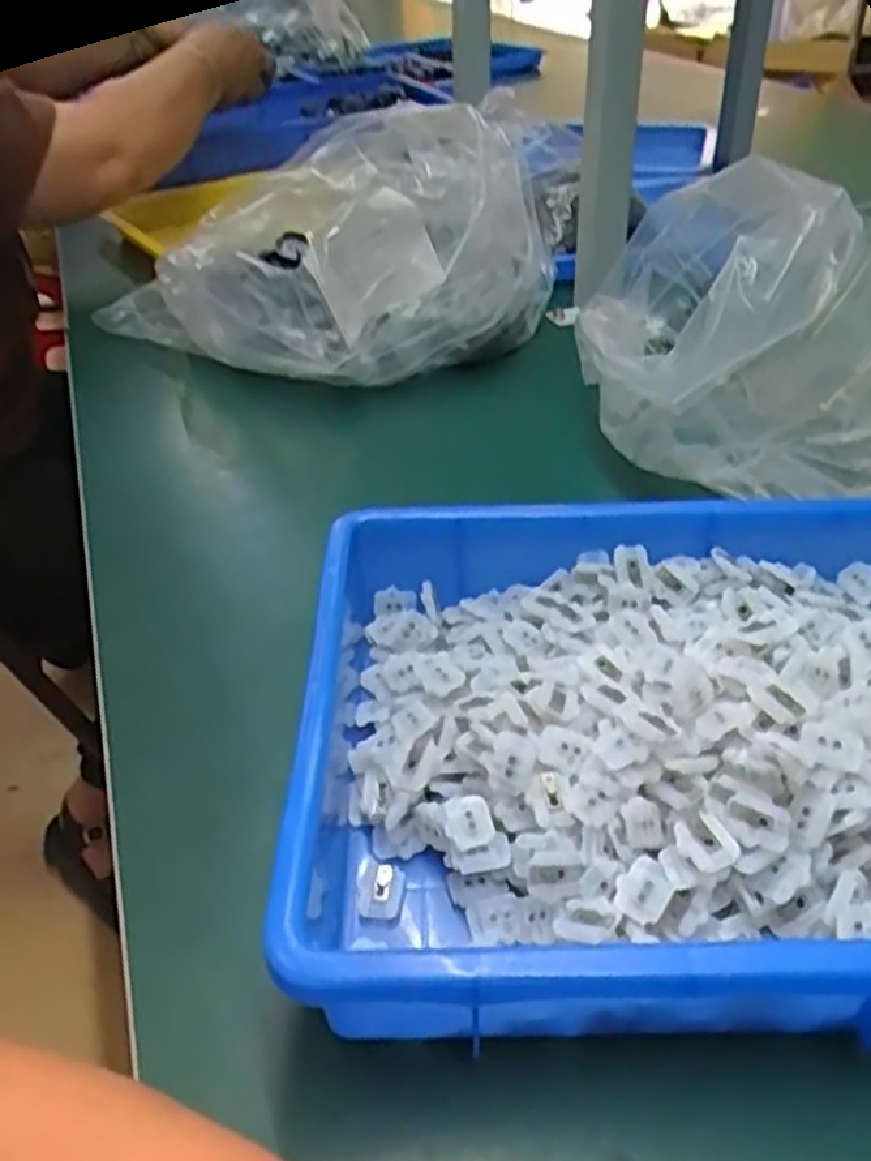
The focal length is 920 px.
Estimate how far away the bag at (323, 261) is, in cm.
75.2
